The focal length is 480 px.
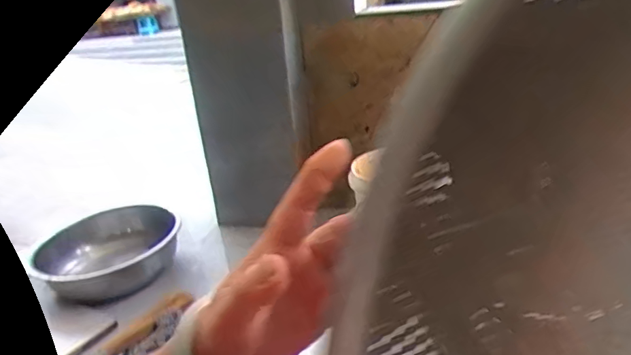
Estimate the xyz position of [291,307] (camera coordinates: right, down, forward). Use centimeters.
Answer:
(-1.4, 7.8, 28.8)

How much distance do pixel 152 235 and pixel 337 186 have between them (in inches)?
46.82

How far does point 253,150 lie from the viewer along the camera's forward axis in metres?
1.557

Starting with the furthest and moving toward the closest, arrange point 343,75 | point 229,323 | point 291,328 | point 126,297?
point 343,75, point 126,297, point 291,328, point 229,323

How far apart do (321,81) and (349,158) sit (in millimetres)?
1051

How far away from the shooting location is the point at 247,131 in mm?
1523

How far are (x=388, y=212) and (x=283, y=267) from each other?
0.251 ft

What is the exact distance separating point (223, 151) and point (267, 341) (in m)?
1.320

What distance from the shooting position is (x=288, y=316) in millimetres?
291

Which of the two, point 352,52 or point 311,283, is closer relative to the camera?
point 311,283

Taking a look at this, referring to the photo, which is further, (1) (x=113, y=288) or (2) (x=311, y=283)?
(1) (x=113, y=288)

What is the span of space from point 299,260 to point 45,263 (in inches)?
48.79

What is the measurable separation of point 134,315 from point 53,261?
1.118 feet

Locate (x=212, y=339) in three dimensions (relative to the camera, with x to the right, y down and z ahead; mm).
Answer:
(-59, 92, 274)

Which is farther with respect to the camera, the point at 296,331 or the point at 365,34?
the point at 365,34

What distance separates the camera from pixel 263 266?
23.6cm

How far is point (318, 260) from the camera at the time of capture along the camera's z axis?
283 millimetres

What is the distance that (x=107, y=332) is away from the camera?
1.075m

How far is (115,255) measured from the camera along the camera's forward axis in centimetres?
134.2

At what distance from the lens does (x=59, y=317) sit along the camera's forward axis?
3.611 feet

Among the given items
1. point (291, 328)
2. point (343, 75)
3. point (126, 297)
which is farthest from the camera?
point (343, 75)

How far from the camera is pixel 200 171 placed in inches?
65.05

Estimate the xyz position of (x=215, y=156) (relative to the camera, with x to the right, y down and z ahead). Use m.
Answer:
(-0.332, -0.069, 1.604)
